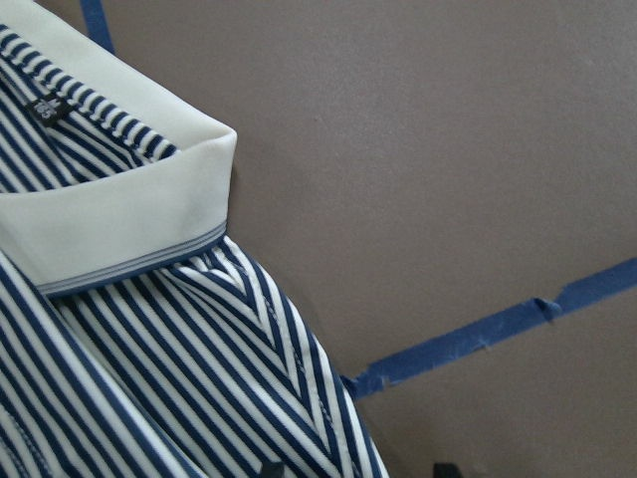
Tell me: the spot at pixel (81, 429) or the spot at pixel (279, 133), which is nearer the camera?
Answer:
The nearer to the camera, of the spot at pixel (81, 429) and the spot at pixel (279, 133), is the spot at pixel (81, 429).
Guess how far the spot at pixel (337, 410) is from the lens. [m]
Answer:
The distance from the camera to the spot at pixel (337, 410) is 0.155m.
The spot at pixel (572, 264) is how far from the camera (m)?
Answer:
From the viewpoint of this photo, the spot at pixel (572, 264) is 0.177m away.
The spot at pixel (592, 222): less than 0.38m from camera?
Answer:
Yes
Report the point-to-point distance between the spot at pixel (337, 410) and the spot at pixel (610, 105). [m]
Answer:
As the crow flies, the spot at pixel (337, 410) to the spot at pixel (610, 105) is 0.174m.
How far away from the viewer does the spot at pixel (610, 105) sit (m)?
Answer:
The spot at pixel (610, 105) appears at a camera distance of 0.200m.
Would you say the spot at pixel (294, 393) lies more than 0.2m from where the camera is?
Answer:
No
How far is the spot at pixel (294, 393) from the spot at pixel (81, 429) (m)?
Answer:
The distance of the spot at pixel (294, 393) from the spot at pixel (81, 429) is about 0.071m.
